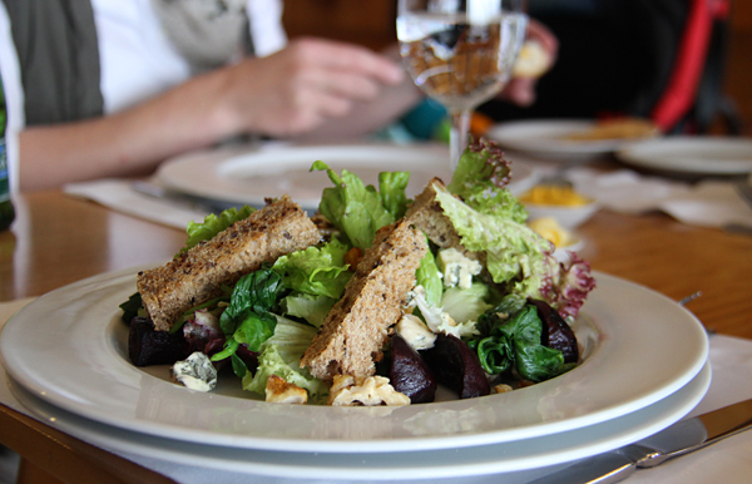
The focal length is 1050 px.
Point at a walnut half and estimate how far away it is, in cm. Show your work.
Position in the image: (365, 391)
Opposite edges: (330, 389), (409, 398)
Size in the image = sqrt((409 - 330)**2 + (398 - 389)**2) = 80 px
Actual size ~ 2.9 cm
Depth = focal length * actual size / size in the image = 1050 * 2.9 / 80 = 38.1 cm
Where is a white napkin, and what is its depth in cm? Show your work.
Position in the image: (135, 202)
Opposite edges: (67, 184), (202, 220)
Size in the image = sqrt((202 - 67)**2 + (220 - 184)**2) = 140 px
Actual size ~ 9.0 cm
Depth = focal length * actual size / size in the image = 1050 * 9.0 / 140 = 67.5 cm
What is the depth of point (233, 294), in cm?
41.1
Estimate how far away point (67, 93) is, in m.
0.886
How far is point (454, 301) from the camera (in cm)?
44.4
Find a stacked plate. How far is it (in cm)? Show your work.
Position in the image: (296, 169)
Opposite edges: (157, 177), (525, 166)
Size in the image = sqrt((525 - 157)**2 + (177 - 166)**2) = 368 px
Actual size ~ 26.5 cm
Depth = focal length * actual size / size in the image = 1050 * 26.5 / 368 = 75.6 cm
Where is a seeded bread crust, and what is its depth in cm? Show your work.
Position in the image: (224, 260)
Opposite edges: (144, 305), (305, 215)
Size in the image = sqrt((305 - 144)**2 + (305 - 215)**2) = 184 px
Actual size ~ 7.4 cm
Depth = focal length * actual size / size in the image = 1050 * 7.4 / 184 = 42.2 cm
